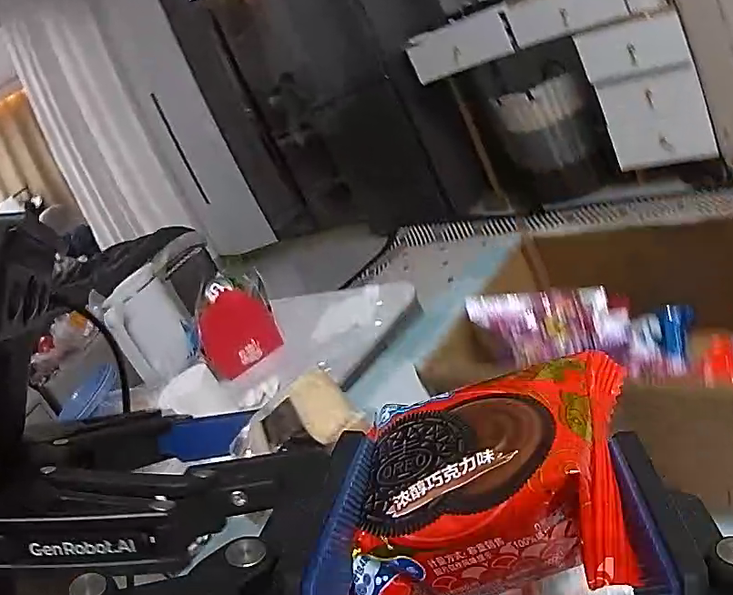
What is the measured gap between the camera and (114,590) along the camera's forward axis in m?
0.070

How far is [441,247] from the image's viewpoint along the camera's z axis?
235.0 cm

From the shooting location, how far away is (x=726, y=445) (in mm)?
225

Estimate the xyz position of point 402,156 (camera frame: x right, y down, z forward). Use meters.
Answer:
(0.150, -0.632, 2.455)

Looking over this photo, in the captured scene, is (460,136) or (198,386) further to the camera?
(460,136)

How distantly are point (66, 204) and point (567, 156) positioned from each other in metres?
3.947

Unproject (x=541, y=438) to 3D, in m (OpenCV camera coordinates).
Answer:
(0.033, 0.028, 0.103)

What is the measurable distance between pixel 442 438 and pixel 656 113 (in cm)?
194.1

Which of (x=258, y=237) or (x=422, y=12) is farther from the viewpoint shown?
(x=258, y=237)

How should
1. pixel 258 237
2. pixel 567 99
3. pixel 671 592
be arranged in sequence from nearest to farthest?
pixel 671 592 → pixel 567 99 → pixel 258 237

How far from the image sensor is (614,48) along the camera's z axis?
161.4 cm

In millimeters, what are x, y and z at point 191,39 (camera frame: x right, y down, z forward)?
(-1114, -1512, 2994)

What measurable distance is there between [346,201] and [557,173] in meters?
1.248

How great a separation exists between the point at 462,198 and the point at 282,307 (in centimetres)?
138.5

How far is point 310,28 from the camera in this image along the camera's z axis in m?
2.366

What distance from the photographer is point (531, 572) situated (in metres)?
0.100

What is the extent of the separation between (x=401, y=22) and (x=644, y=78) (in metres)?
1.109

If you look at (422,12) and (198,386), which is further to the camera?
(422,12)

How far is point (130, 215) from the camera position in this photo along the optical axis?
146.27 inches

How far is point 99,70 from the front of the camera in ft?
11.366

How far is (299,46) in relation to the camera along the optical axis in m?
2.486

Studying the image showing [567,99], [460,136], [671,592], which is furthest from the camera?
[460,136]

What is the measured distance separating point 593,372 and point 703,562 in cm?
5.8
